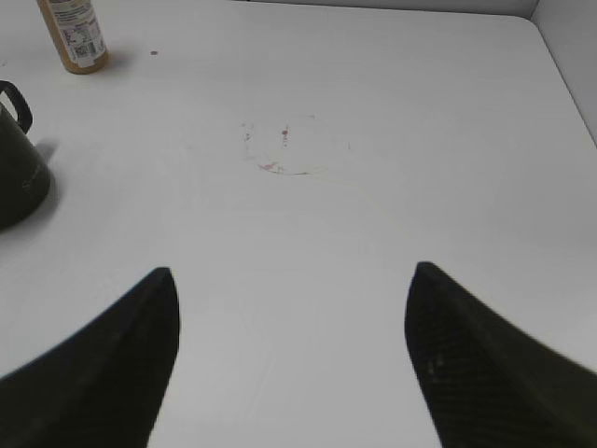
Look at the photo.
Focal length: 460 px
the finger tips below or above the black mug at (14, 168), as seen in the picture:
below
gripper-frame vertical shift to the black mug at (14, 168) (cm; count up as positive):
-4.8
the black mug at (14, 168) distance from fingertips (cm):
33.0
